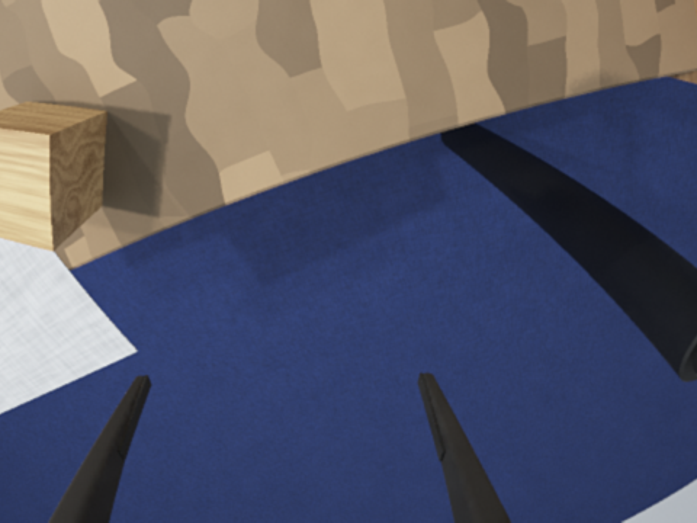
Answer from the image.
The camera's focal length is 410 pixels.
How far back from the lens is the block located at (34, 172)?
4.8 in.
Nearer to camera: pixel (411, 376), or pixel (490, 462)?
Pixel (411, 376).
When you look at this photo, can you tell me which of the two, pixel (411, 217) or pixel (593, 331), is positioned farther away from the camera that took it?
Pixel (593, 331).
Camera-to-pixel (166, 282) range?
43.8 in.
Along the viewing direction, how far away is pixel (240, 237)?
41.8 in.
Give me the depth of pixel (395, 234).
43.1 in.
